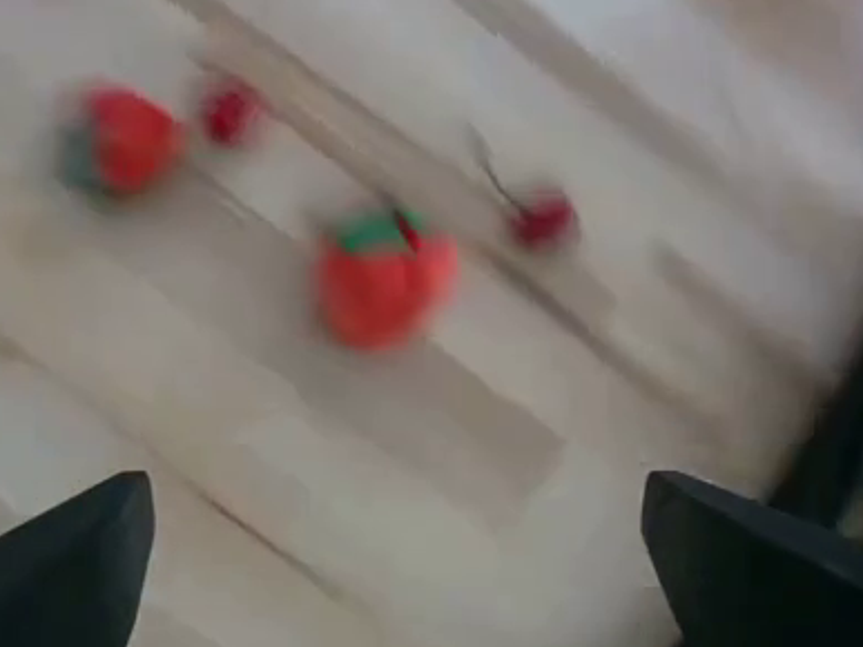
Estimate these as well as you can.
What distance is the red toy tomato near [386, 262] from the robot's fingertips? roughly 5.4 inches
